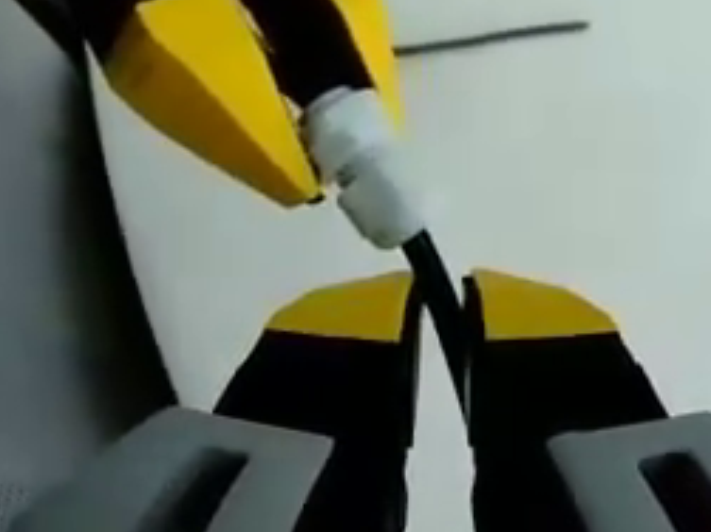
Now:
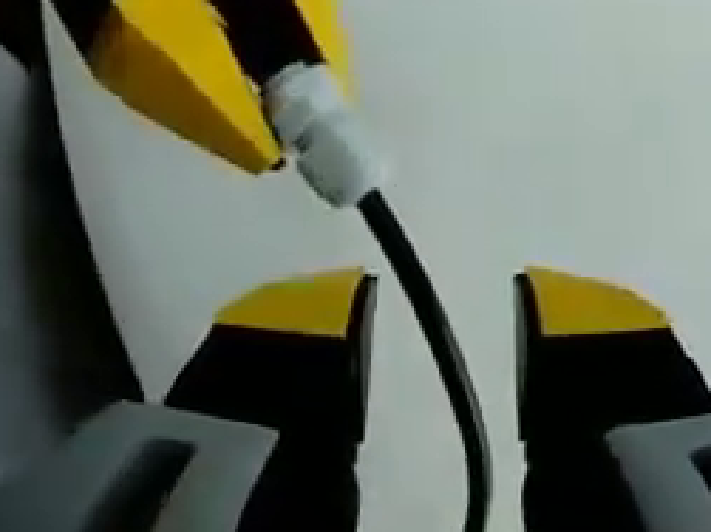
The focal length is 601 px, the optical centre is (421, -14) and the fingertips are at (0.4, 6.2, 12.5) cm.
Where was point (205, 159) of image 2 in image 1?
[237, 187]
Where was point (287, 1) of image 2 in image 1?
[333, 15]
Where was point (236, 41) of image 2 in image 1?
[275, 57]
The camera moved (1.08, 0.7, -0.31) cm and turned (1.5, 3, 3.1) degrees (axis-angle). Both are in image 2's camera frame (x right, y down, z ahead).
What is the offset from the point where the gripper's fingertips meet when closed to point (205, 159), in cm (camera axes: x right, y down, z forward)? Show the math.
In image 1: (237, 187)
Lens distortion: too large to triangulate
Depth ≈ 31.0 cm
Right of the camera ≈ -12.0 cm
Down from the camera ≈ 9.7 cm
Offset = (right, down, depth) - fingertips = (-12.0, 9.7, 31.0) - (0.4, 6.2, 12.5) = (-12.4, 3.5, 18.5) cm
Between the fingers? no
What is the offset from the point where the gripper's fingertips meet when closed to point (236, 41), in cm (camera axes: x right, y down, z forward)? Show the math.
In image 1: (275, 57)
Lens distortion: too large to triangulate
Depth ≈ 13.5 cm
Right of the camera ≈ -4.3 cm
Down from the camera ≈ 1.3 cm
Offset = (right, down, depth) - fingertips = (-4.3, 1.3, 13.5) - (0.4, 6.2, 12.5) = (-4.7, -4.9, 1.0) cm
Between the fingers? no
